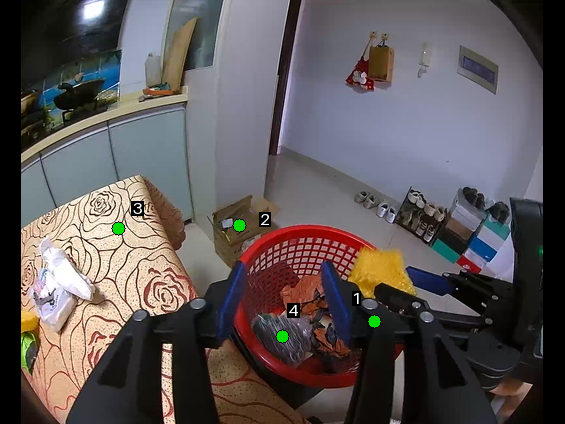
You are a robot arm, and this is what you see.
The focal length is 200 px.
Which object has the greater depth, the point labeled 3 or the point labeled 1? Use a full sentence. Out of the point labeled 3 and the point labeled 1, the one further from the camera is the point labeled 3.
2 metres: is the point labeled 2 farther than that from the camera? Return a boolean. False
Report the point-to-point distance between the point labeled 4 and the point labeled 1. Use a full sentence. The distance of the point labeled 4 from the point labeled 1 is about 0.181 metres.
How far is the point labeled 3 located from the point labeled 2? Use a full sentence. From the point labeled 3 to the point labeled 2 it is 0.699 metres.
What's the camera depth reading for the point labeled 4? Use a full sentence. The camera is separated from the point labeled 4 by 0.210 metres.
